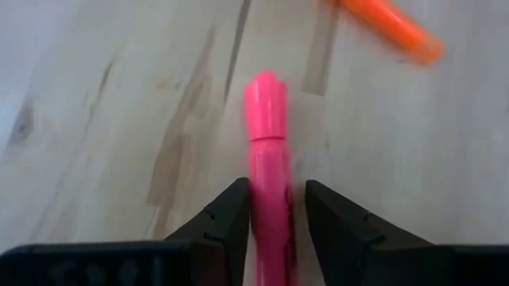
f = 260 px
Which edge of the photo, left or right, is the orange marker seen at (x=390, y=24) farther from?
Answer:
left
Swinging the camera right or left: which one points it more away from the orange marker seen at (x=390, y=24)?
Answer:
left
